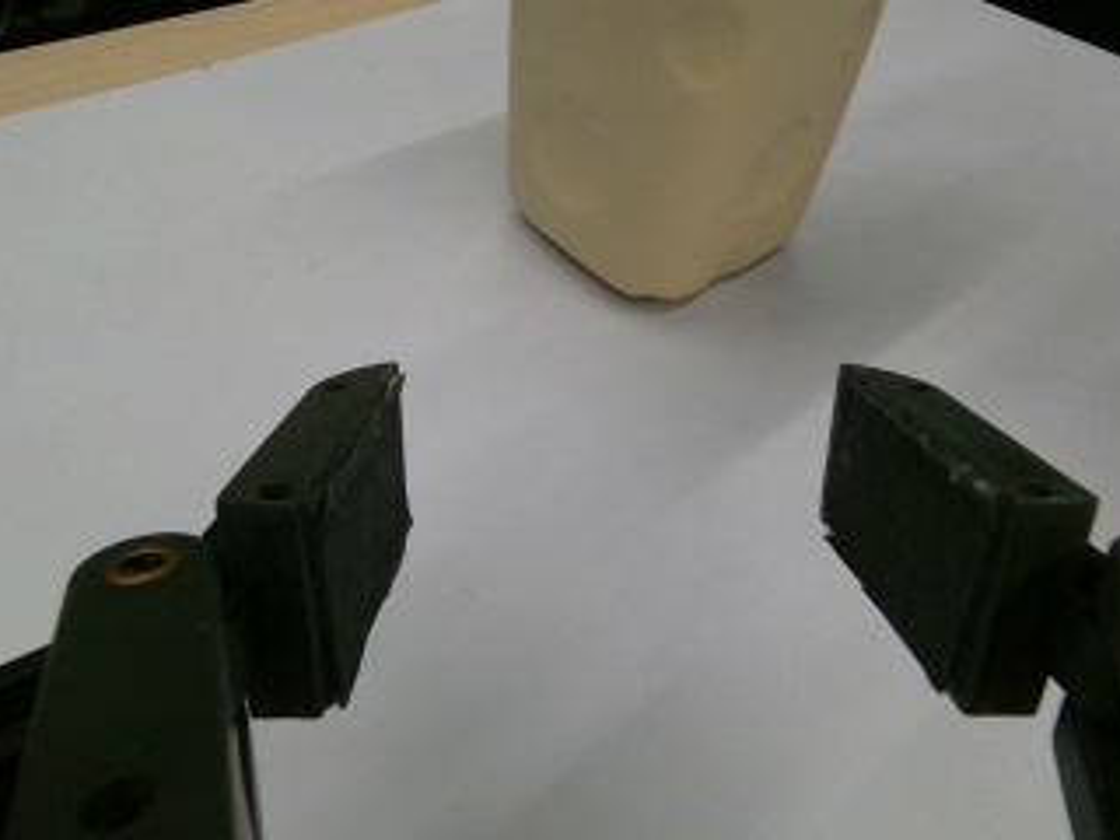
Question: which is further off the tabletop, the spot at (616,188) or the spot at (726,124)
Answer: The spot at (726,124).

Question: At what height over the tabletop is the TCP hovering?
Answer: 2.9 inches.

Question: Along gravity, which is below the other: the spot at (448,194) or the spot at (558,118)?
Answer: The spot at (448,194).

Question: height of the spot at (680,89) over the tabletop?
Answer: 2.9 inches.

